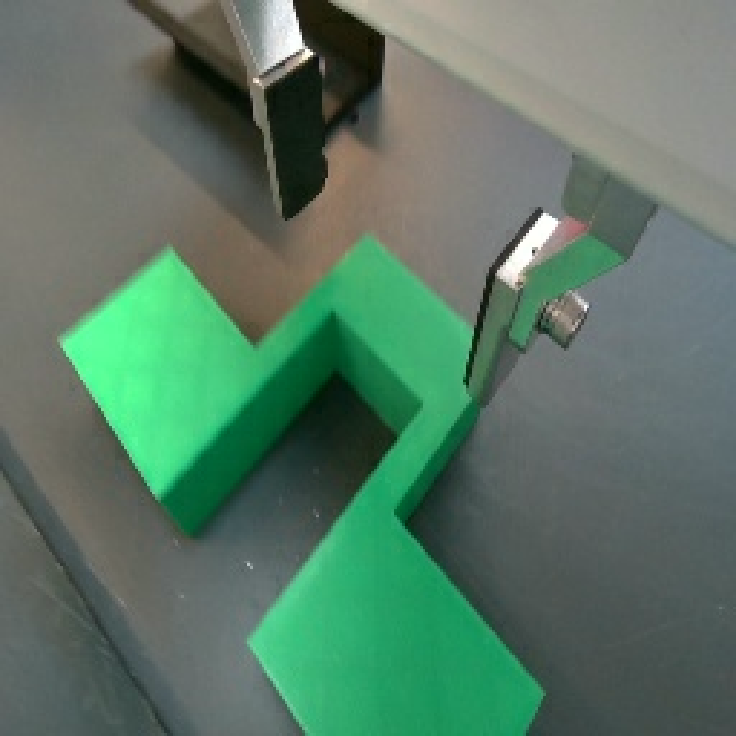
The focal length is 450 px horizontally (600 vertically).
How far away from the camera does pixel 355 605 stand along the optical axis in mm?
117

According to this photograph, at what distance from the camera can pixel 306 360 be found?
6.24 inches

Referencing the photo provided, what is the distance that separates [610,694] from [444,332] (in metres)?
0.10

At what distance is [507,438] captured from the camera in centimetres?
17.0

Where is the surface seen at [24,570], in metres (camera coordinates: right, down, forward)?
(-0.103, 0.047, 0.137)

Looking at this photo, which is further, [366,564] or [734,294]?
[734,294]

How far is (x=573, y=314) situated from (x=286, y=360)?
87 mm

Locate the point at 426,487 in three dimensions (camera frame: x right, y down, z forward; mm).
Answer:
(23, 31, 155)

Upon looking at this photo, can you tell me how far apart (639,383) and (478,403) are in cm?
7.6

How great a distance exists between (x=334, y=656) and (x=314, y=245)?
0.14 m

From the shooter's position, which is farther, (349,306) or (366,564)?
(349,306)

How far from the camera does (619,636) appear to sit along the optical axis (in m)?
0.14

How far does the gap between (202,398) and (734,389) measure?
0.667 ft

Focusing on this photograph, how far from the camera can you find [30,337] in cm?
18.8

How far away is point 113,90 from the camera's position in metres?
0.26

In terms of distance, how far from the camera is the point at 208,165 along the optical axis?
0.23m

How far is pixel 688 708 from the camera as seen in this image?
0.439 ft

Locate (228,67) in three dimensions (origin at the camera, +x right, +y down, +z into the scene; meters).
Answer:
(-0.061, -0.104, 0.206)

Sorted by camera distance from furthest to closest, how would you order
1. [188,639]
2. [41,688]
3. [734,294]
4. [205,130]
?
[205,130]
[734,294]
[188,639]
[41,688]

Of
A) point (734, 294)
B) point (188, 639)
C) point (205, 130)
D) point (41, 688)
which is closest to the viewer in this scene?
point (41, 688)

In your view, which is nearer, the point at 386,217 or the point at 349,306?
the point at 349,306

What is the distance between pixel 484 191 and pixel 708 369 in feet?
0.37

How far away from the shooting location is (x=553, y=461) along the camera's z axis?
0.17 m
